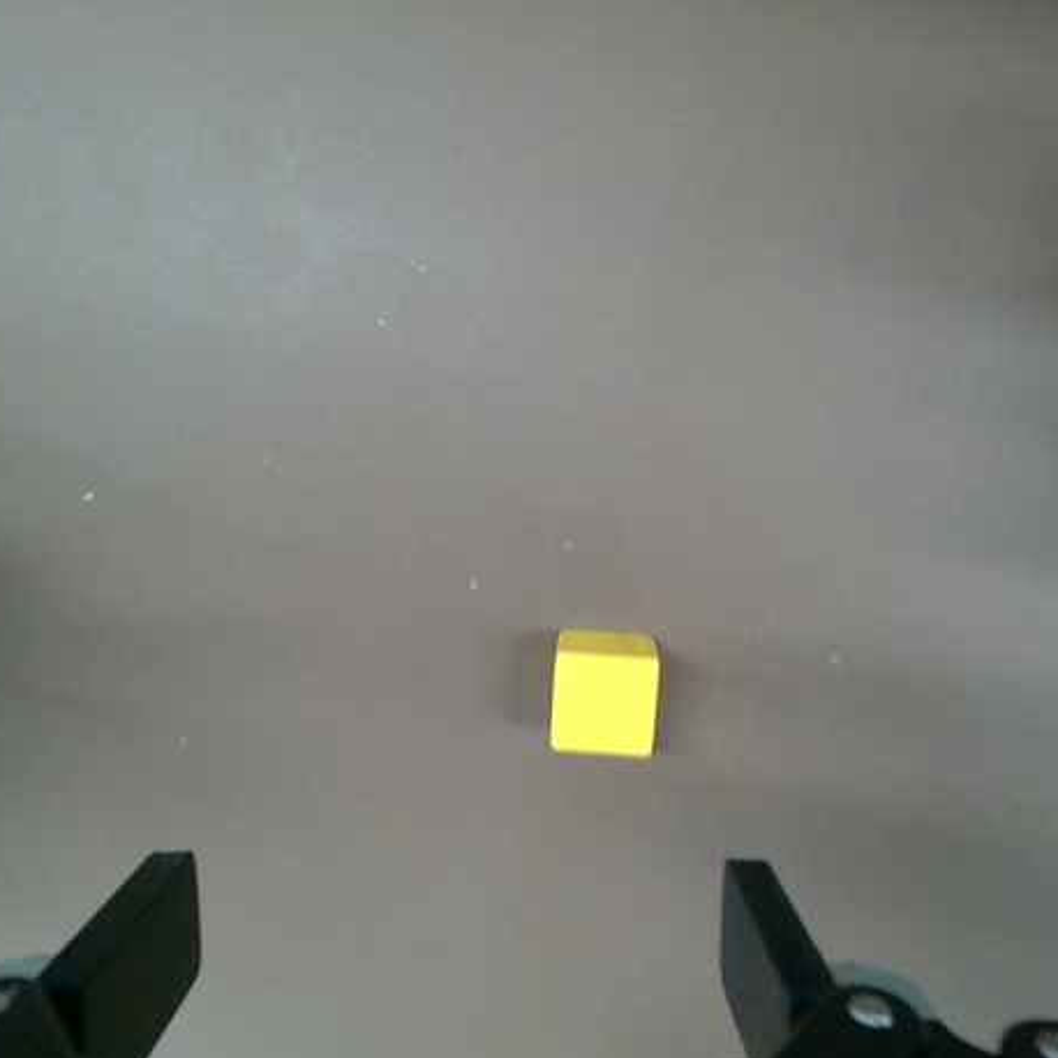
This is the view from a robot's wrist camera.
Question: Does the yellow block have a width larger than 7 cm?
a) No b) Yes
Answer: a) No

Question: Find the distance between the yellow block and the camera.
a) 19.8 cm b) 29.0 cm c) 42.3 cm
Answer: c) 42.3 cm

